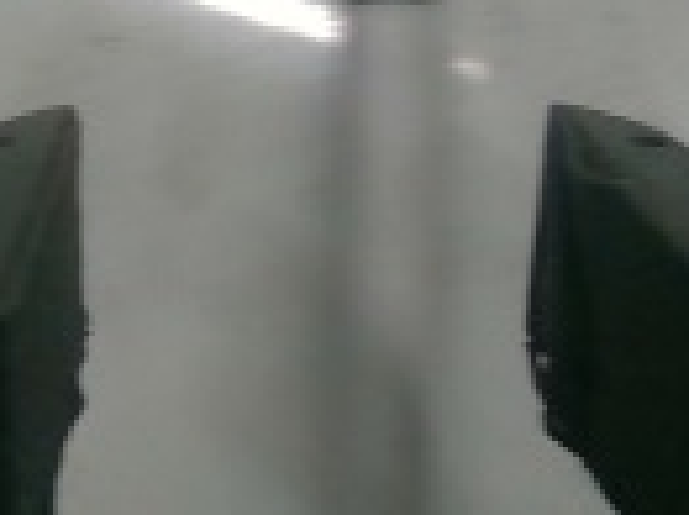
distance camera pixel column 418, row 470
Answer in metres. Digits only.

0.135

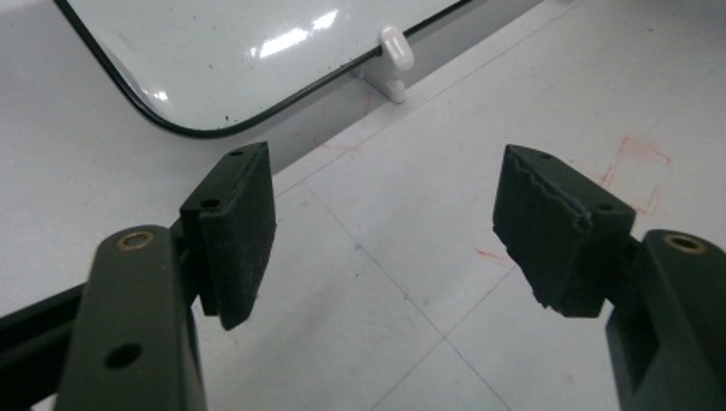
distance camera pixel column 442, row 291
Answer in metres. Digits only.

0.152

